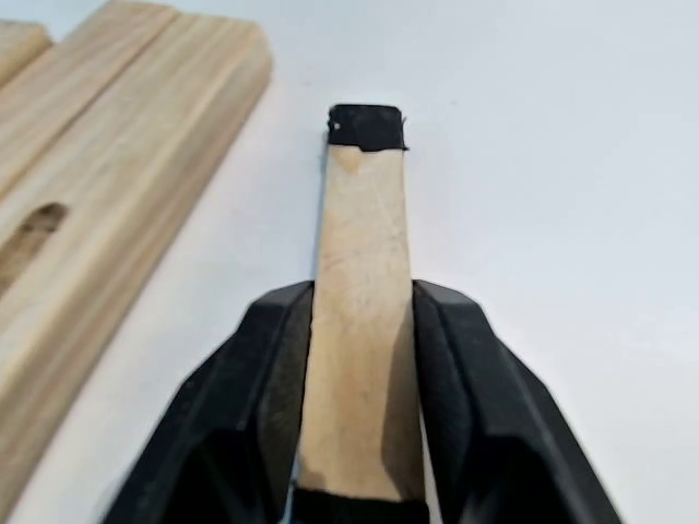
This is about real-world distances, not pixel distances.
Query: What's the distance between the point at (178,330) and the point at (229,294)? No need to be exact.
Result: 17 mm or so.
Query: Give the range difference of the point at (226,152) relative to the point at (121,397). No need to be exact.
Result: It's 39 mm farther away.
Query: For the point at (137,95) and the point at (19,258), how much farther from the camera is the first? No need to be exact.
Result: Depth difference is 28 mm.
Query: How far is the point at (121,397) from the point at (19,258)? No need to be exact.
Result: It's about 41 mm.
Query: How far do you reckon the point at (137,95) is from the point at (380,381)? No need to be exact.
Result: Looks like 115 mm.
Query: Guess how far the point at (178,330) is from the lens. No need to be exact.
Result: Depth: 92 mm.
